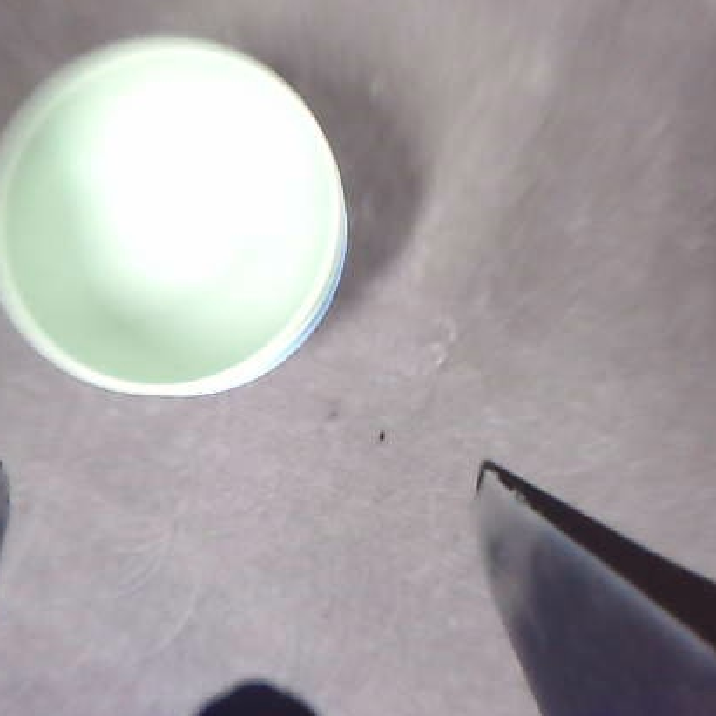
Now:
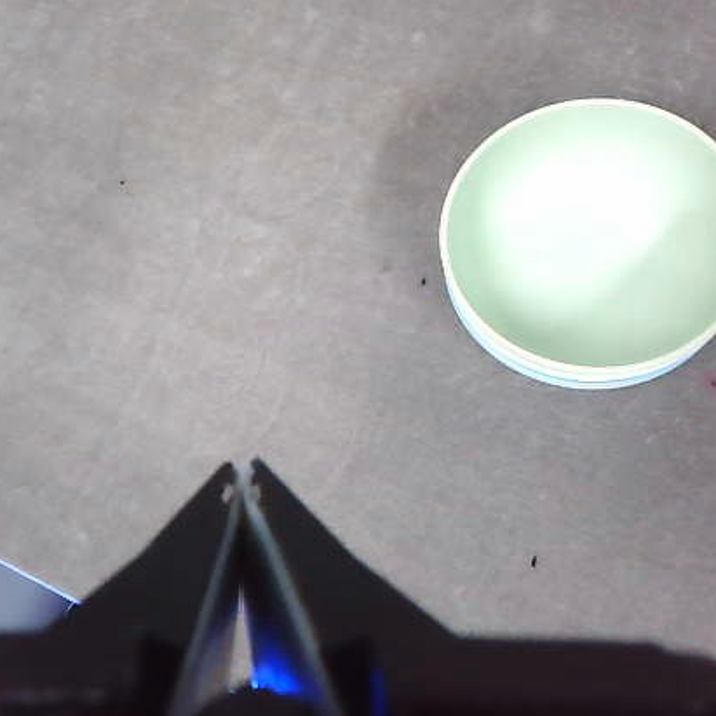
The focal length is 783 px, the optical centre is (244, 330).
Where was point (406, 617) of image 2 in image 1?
on the gripper
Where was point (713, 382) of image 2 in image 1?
out of view
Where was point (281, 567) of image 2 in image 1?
on the gripper
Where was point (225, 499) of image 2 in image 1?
on the gripper
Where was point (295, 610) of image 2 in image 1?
on the gripper
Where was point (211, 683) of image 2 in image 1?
on the gripper
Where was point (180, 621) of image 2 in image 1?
on the gripper
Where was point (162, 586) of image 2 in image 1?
on the gripper
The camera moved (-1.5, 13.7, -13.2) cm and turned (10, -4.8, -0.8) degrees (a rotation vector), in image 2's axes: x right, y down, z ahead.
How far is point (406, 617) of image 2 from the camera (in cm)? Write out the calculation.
Match in image 1: it moves with the camera, so can't triangulate
Estimated depth ≈ 8.3 cm
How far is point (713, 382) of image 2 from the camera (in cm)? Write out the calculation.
Match in image 1: out of view, so can't triangulate
Estimated depth ≈ 41.5 cm
